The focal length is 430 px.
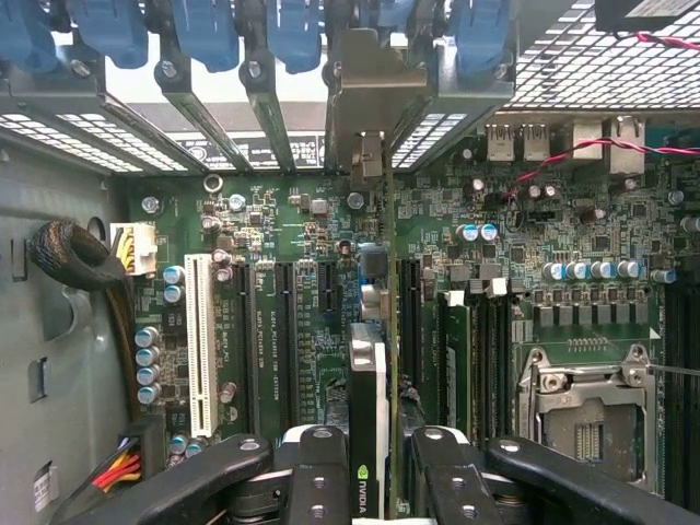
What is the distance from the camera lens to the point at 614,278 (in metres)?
0.224

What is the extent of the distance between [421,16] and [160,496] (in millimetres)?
117

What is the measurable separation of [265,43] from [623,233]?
0.209m

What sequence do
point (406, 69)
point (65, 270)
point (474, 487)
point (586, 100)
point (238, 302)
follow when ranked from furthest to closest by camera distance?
point (238, 302) → point (586, 100) → point (65, 270) → point (406, 69) → point (474, 487)

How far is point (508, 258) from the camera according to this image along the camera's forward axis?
22.1cm

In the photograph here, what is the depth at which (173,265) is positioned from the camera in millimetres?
210

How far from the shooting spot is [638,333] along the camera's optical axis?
0.745 ft

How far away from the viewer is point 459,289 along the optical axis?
21.6cm

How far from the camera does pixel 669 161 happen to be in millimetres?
226

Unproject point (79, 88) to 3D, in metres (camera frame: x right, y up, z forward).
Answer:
(-0.065, 0.043, 0.102)

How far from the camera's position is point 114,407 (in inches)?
7.87

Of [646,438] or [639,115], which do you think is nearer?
[639,115]

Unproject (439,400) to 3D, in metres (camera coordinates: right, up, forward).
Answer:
(0.046, -0.068, 0.218)

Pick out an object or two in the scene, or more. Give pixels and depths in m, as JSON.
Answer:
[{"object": "gpu", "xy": [371, 393], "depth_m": 0.126}, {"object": "motherboard", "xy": [272, 219], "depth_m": 0.213}]

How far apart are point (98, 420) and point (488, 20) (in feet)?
0.684

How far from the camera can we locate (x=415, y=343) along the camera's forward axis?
215 mm

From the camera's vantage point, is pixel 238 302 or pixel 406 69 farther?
pixel 238 302

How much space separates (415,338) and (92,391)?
0.148 meters
